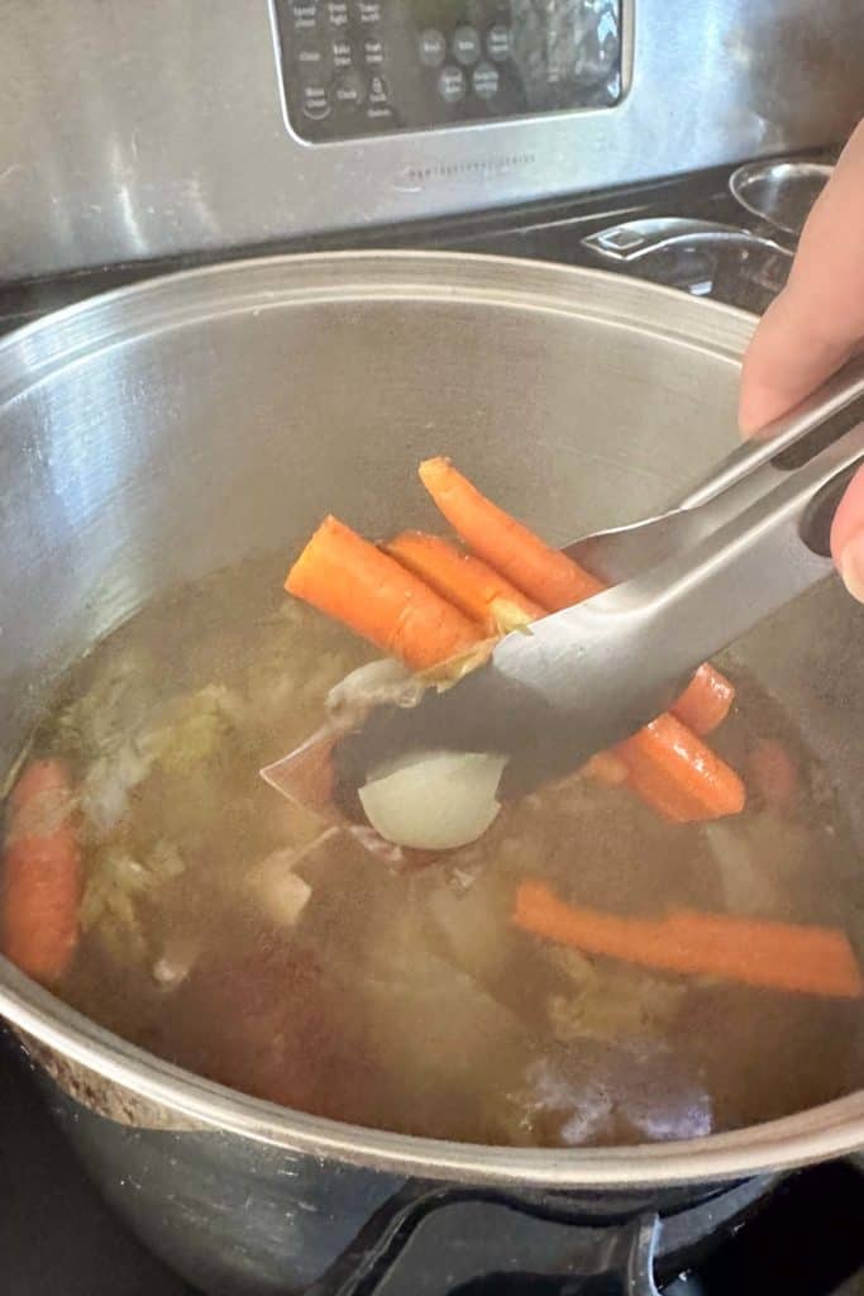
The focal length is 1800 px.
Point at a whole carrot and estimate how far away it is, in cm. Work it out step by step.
Pixel: (549, 575)
Endpoints: (420, 471), (722, 716)
Size in the image = √((722 − 420)² + (716 − 471)²) = 389 px
True size ≈ 11.2 cm
Distance = focal length × true size / size in the image = 1800 × 11.2 / 389 = 51.8 cm
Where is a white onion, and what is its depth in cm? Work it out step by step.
Pixel: (434, 799)
Endpoints: (366, 813), (497, 785)
Size in the image = √((497 − 366)² + (813 − 785)²) = 134 px
True size ≈ 3.4 cm
Distance = focal length × true size / size in the image = 1800 × 3.4 / 134 = 45.7 cm
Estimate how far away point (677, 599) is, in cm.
40.0
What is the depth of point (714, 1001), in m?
0.465
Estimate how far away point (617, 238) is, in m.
0.538
